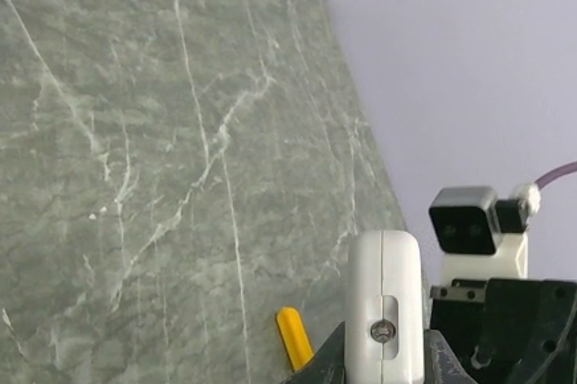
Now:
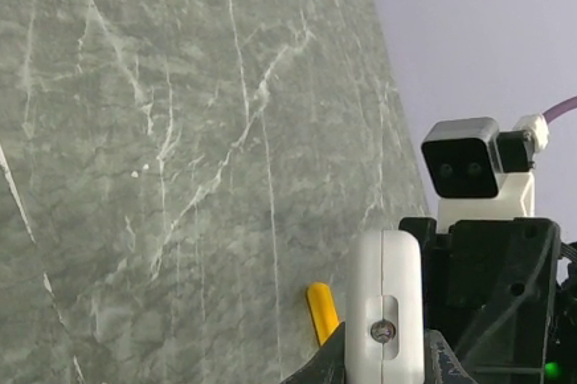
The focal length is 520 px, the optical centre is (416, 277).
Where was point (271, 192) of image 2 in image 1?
[235, 226]
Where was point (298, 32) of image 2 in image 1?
[258, 78]
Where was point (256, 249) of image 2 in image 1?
[220, 279]
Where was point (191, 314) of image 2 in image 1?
[153, 341]
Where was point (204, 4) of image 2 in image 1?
[159, 61]
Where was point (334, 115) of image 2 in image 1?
[299, 152]
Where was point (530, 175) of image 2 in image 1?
moved
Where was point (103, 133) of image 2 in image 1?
[60, 181]
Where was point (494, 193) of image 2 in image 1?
moved
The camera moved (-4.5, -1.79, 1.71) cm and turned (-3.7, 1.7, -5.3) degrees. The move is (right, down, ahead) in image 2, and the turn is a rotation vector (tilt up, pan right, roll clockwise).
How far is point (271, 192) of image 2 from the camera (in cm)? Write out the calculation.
In image 1: (235, 226)
Lens distortion: small
With the camera's turn undone = (235, 226) rotated by (3.7, -1.7, 5.3) degrees = (223, 174)
Parallax in x = 223 - 271 = -48 px
Pixels from centre = 223 - 416 = -193 px
Depth = (focal length * move right - pixels from centre * move ahead) / parallax = (520 * (-4.5) - (-193) * 1.71) / (-48) = (-2340 - (-330.03)) / (-48) = -2009.97 / (-48) = 41.9 cm
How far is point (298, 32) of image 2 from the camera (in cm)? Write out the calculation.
In image 1: (258, 78)
Lens distortion: small
With the camera's turn undone = (258, 78) rotated by (3.7, -1.7, 5.3) degrees = (258, 21)
Parallax in x = 258 - 298 = -40 px
Pixels from centre = 258 - 416 = -158 px
Depth = (focal length * move right - pixels from centre * move ahead) / parallax = (520 * (-4.5) - (-158) * 1.71) / (-40) = (-2340 - (-270.18)) / (-40) = -2069.82 / (-40) = 51.7 cm
